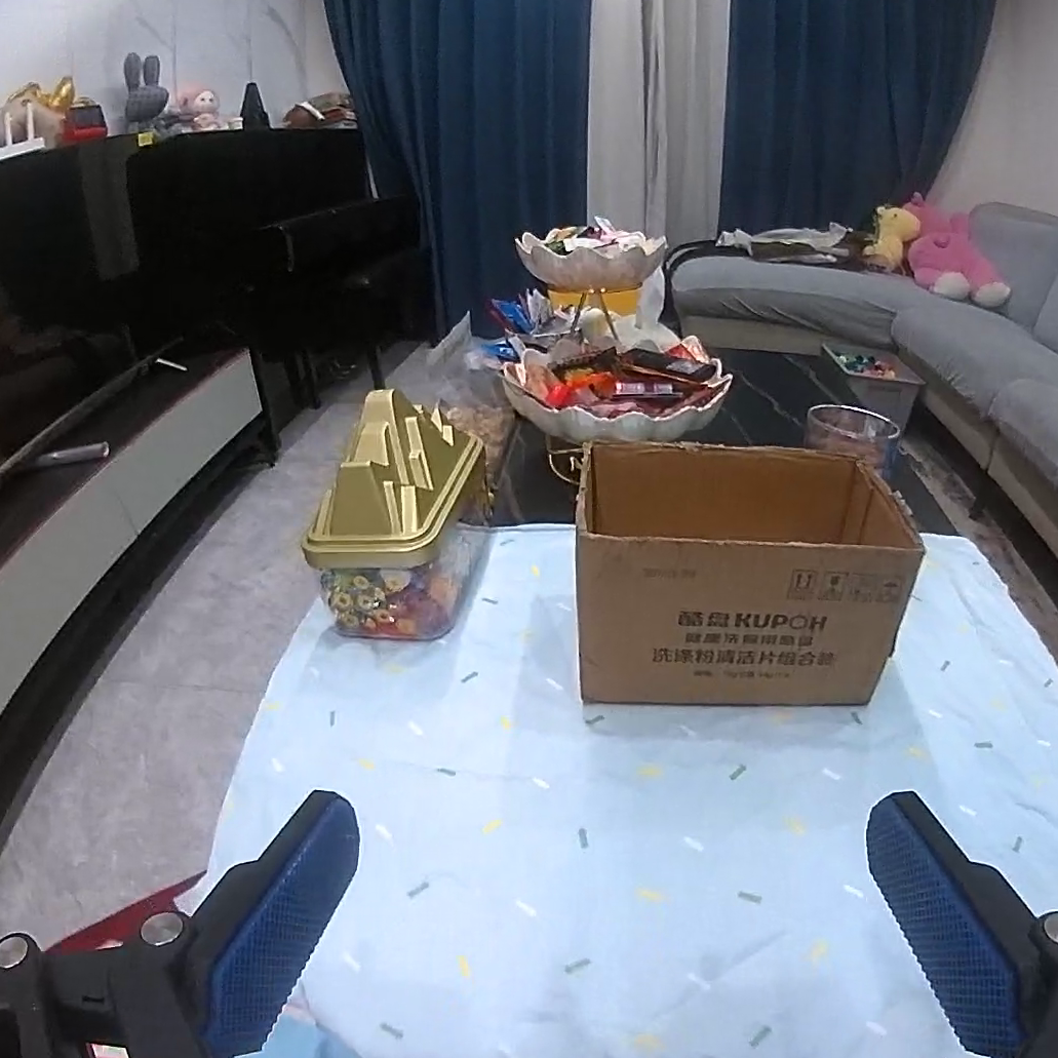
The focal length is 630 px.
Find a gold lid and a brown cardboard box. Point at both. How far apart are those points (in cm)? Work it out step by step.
Gold lid: at (389, 507), depth: about 47.3 cm
Brown cardboard box: at (731, 576), depth: about 39.7 cm
Offset in the image plane: about 25.9 cm
Depth offset = 47.3 - 39.7 = 7.6 cm
Total distance = sqrt(offset in the image plane^2 + depth offset^2) = sqrt(25.9^2 + 7.6^2) = 27.0 cm
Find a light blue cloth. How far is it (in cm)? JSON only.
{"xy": [599, 909], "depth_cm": 35.8}
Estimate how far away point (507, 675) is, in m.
0.51
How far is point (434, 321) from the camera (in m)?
2.61
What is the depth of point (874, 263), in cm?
209.9
